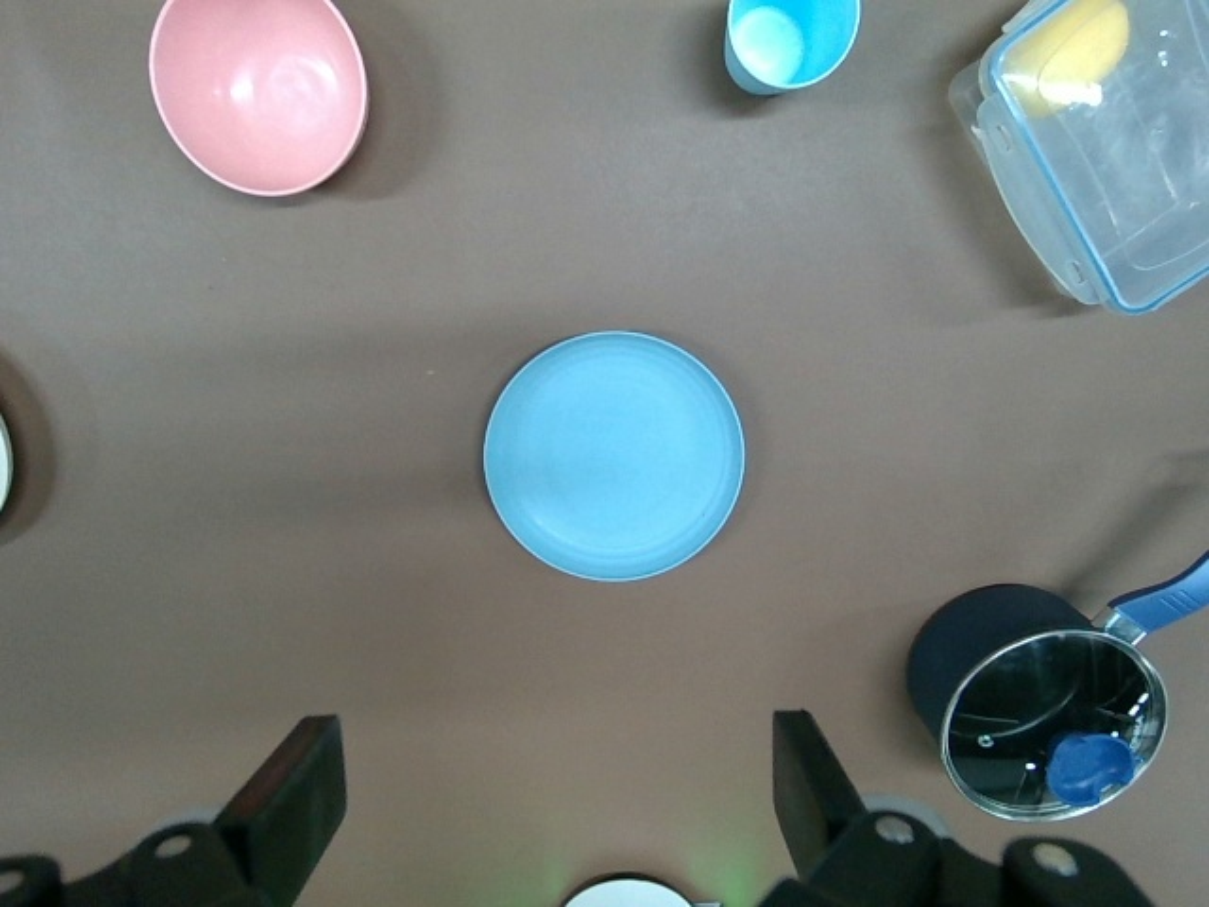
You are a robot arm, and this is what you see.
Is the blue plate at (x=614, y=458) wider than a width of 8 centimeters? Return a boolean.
True

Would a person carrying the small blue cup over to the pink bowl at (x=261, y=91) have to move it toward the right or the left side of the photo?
Left

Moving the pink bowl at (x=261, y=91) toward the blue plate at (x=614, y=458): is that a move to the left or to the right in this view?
Right

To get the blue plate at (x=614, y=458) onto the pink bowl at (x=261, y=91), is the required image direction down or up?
Up

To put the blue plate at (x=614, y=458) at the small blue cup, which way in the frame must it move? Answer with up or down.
Up

